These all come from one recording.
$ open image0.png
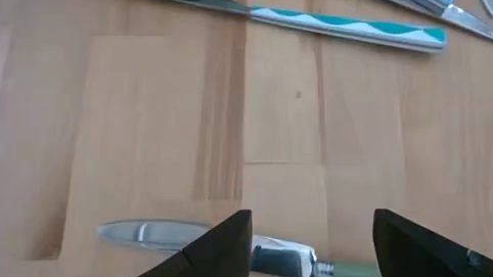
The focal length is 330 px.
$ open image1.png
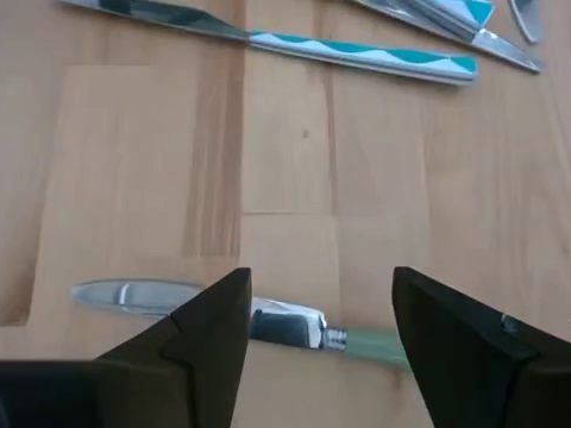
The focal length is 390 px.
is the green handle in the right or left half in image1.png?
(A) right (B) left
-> (A) right
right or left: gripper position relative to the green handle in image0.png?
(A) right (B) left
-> (B) left
